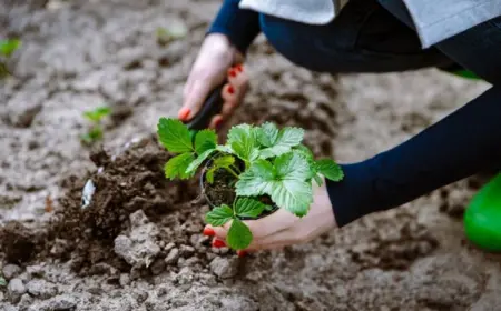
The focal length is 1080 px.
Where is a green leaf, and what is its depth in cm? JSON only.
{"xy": [280, 182], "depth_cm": 144.1}
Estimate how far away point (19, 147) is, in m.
1.93
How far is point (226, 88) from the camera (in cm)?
181.9
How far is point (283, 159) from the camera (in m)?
1.47
